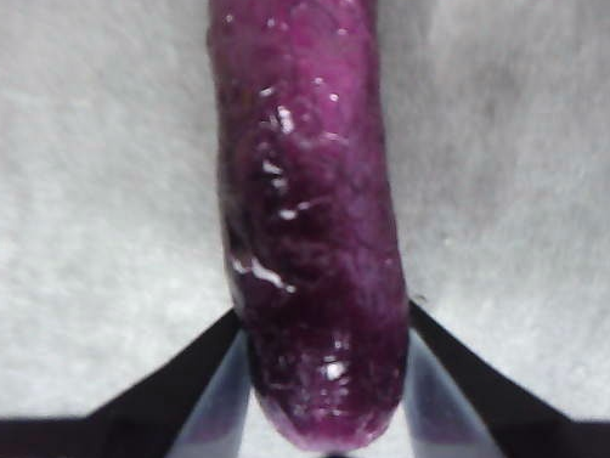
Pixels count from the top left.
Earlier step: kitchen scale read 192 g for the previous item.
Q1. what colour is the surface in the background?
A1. The background surface is light grey.

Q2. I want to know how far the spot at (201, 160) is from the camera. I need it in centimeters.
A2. 14.4 cm

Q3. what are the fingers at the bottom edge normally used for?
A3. They're gripper fingers, used for grasping and holding objects.

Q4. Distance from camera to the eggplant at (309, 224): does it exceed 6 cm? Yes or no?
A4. yes

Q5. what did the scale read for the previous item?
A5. The scale read 192 g.

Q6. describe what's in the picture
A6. A glossy, elongated purple object that looks like an eggplant runs down the middle of the frame over a pale grey surface, with dark gripper fingers at the bottom corners.

